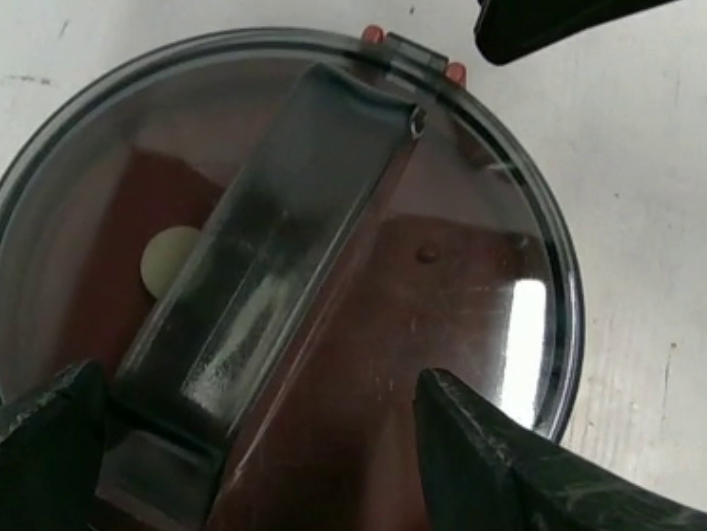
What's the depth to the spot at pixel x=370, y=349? 168 mm
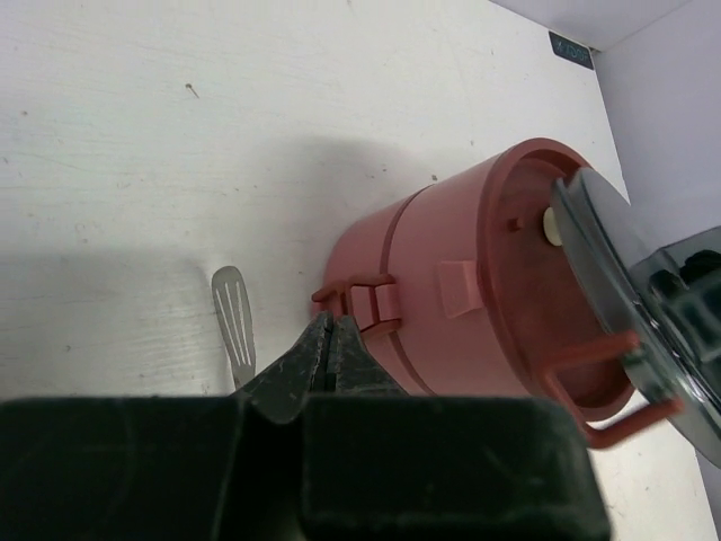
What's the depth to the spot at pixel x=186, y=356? 240 mm
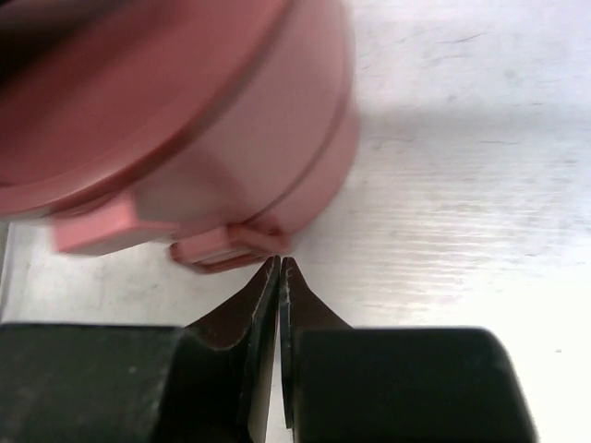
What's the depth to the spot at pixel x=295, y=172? 127 mm
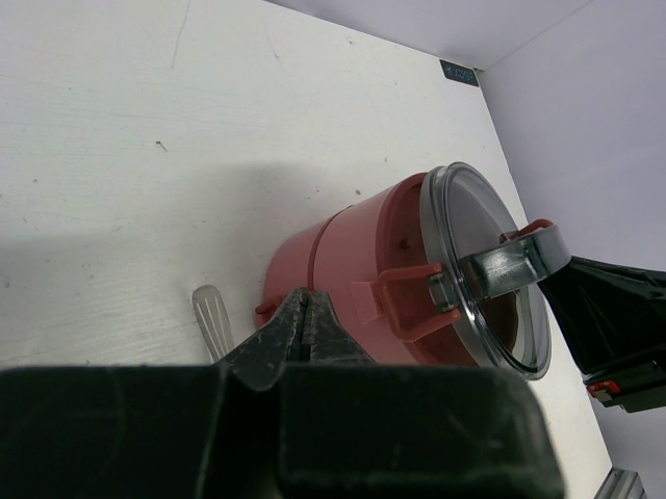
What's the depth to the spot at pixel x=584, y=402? 645 mm
